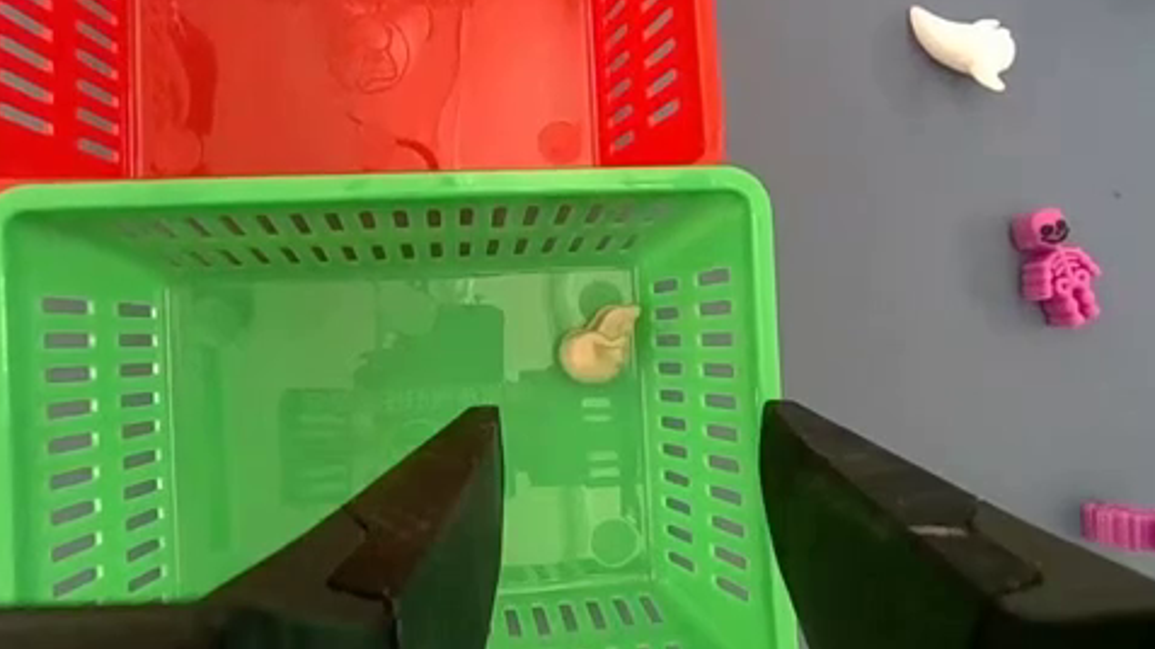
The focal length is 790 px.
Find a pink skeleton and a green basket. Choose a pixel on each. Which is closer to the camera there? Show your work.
Pink skeleton: at (1059, 272), depth ≈ 22.6 cm
Green basket: at (248, 330), depth ≈ 20.2 cm
Depths: 20.2 < 22.6
Closer: green basket
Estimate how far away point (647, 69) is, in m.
0.190
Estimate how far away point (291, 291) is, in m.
0.204
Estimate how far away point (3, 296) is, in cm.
14.3
